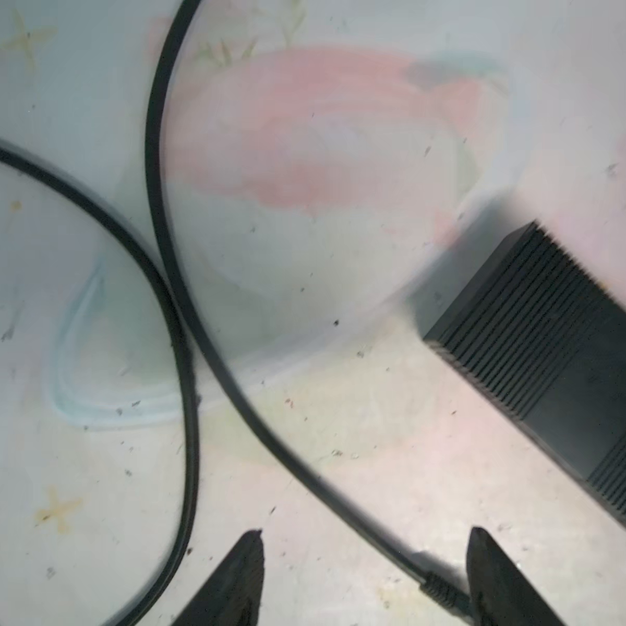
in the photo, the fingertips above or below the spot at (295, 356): below
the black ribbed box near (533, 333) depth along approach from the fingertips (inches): 3.0
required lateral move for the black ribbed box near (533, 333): right
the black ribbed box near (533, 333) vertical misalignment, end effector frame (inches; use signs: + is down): -0.8
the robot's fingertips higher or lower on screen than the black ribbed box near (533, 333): lower
